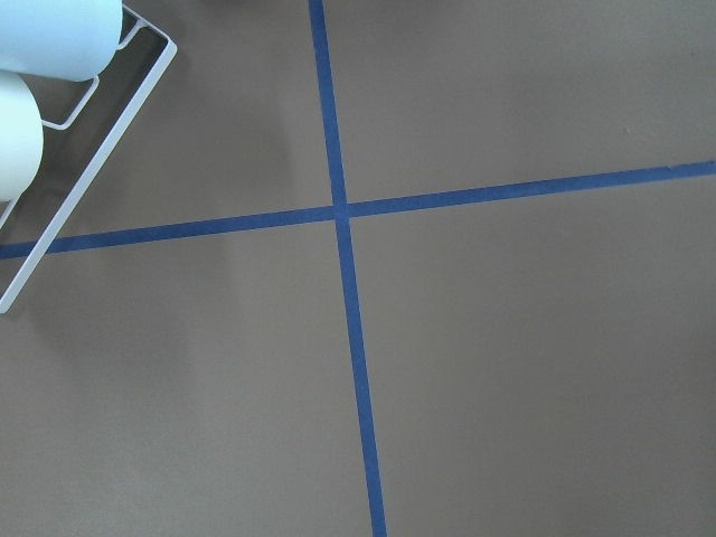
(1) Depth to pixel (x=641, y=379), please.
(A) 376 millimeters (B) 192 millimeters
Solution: (A)
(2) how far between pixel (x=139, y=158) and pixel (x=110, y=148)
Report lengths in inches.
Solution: 0.8 inches
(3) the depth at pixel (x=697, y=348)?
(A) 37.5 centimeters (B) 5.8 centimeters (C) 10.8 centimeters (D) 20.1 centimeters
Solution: (A)
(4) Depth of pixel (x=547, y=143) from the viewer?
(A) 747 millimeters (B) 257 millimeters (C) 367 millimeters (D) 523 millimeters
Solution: (C)
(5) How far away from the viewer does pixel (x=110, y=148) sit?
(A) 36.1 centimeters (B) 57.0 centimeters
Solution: (A)
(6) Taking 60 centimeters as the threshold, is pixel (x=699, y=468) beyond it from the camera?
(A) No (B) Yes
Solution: (A)
